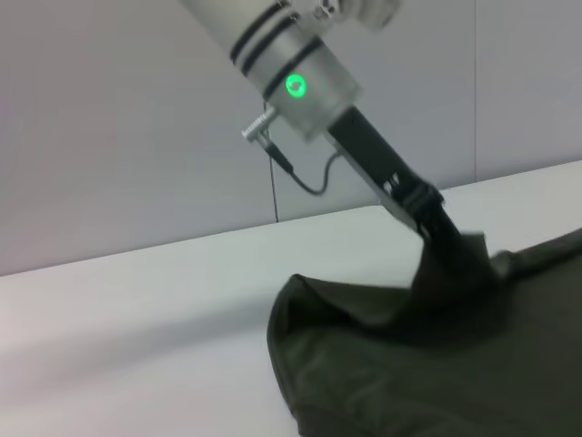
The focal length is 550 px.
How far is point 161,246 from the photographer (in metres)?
0.787

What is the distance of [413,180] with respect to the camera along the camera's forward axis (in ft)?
1.566

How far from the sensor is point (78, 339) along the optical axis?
519 millimetres

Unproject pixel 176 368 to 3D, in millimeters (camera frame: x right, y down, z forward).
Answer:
(-97, 121, 450)

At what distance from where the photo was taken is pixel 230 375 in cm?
43.2

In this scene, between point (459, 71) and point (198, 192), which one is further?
point (459, 71)

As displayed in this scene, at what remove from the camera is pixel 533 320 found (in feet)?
1.491

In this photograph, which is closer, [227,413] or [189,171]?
[227,413]

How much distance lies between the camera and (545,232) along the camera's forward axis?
67.5 cm

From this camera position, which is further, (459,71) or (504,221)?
(459,71)

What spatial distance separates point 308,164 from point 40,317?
0.443 metres

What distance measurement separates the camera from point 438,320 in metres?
0.469

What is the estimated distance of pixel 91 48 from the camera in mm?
700

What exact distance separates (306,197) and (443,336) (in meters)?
0.460

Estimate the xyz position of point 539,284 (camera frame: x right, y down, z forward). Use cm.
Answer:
(22.8, 6.1, 52.2)

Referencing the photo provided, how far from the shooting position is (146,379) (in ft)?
1.439

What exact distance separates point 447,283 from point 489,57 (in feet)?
1.920

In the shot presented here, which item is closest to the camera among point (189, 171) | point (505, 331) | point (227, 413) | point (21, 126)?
point (227, 413)

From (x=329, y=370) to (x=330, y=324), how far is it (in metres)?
0.078

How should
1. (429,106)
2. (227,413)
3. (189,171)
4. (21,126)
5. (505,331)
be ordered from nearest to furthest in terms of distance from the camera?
(227,413) < (505,331) < (21,126) < (189,171) < (429,106)

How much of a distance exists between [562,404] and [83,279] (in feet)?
1.784

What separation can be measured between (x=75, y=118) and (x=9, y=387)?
0.377 metres

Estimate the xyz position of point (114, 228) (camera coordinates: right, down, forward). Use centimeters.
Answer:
(-25.1, 1.2, 76.2)
